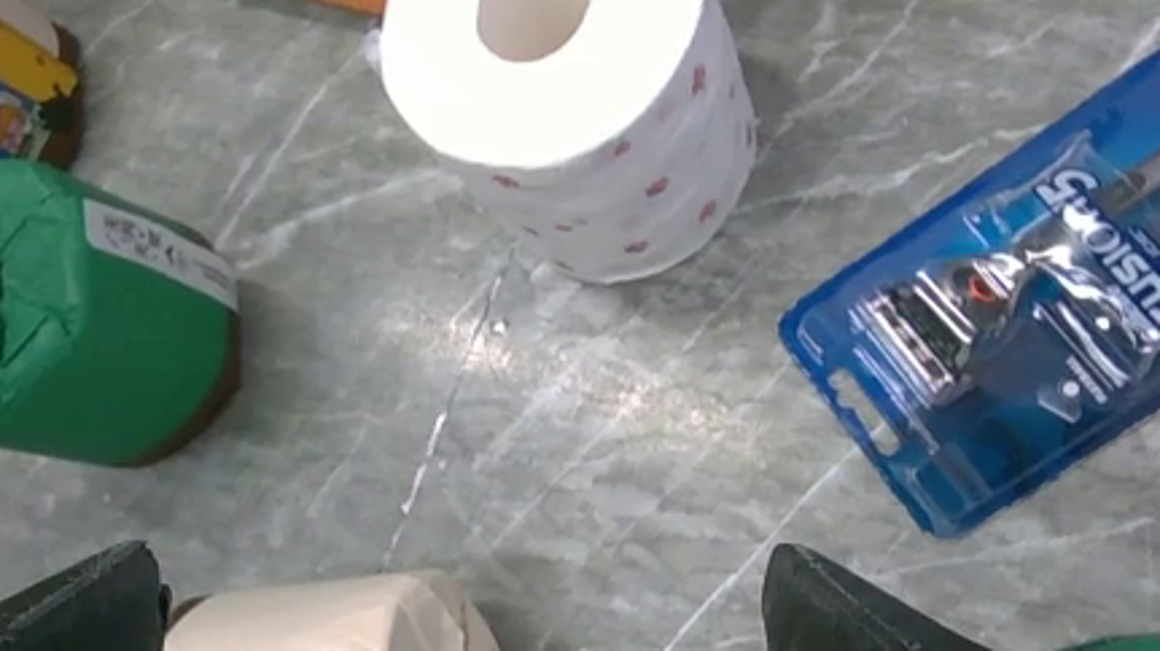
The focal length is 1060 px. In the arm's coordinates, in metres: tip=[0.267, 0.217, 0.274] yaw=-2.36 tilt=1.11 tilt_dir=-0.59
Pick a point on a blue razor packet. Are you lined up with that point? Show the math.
Blue razor packet: pixel (1155, 238)
Spot straight below the gripper: (755, 622)
Gap right in the picture ≈ 0.137 m
Gap up in the picture ≈ 0.120 m
Picture right, in the arm's axes = (cos(yaw), sin(yaw)) = (cos(-2.36), sin(-2.36)) = (-0.710, -0.704)
Picture up, in the arm's axes = (-sin(yaw), cos(yaw)) = (0.704, -0.710)
Move = gap right × picture right + gap up × picture up = 0.137 × (-0.710, -0.704) + 0.120 × (0.704, -0.710) = (-0.013, -0.182) m
Target = tip + move = (0.267, 0.217) + (-0.013, -0.182) = (0.254, 0.035) m
Length of the move = √((-0.013)² + (-0.182)²) = 0.182 m
Lined up (within 0.02 m)? 0.182 ≥ 0.02, so no
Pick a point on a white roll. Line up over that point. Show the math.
White roll: pixel (558, 41)
Spot straight below the gripper: (755, 622)
Gap right in the picture ≈ -0.036 m
Gap up in the picture ≈ 0.179 m
Picture right, in the arm's axes = (cos(yaw), sin(yaw)) = (cos(-2.36), sin(-2.36)) = (-0.710, -0.704)
Picture up, in the arm's axes = (-sin(yaw), cos(yaw)) = (0.704, -0.710)
Move = gap right × picture right + gap up × picture up = -0.036 × (-0.710, -0.704) + 0.179 × (0.704, -0.710) = (0.152, -0.102) m
Target = tip + move = (0.267, 0.217) + (0.152, -0.102) = (0.419, 0.115) m
Length of the move = √(0.152² + (-0.102)²) = 0.183 m
Lined up before the move (within 0.02 m)? 0.183 ≥ 0.02, so no
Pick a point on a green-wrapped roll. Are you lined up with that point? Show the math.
Green-wrapped roll: pixel (55, 318)
Spot straight below the gripper: (755, 622)
Gap right in the picture ≈ -0.229 m
Gap up in the picture ≈ 0.109 m
Picture right, in the arm's axes = (cos(yaw), sin(yaw)) = (cos(-2.36), sin(-2.36)) = (-0.710, -0.704)
Picture up, in the arm's axes = (-sin(yaw), cos(yaw)) = (0.704, -0.710)
Move = gap right × picture right + gap up × picture up = -0.229 × (-0.710, -0.704) + 0.109 × (0.704, -0.710) = (0.239, 0.084) m
Target = tip + move = (0.267, 0.217) + (0.239, 0.084) = (0.506, 0.301) m
Length of the move = √(0.239² + 0.084²) = 0.253 m
Lined up (within 0.02 m)? 0.253 ≥ 0.02, so no
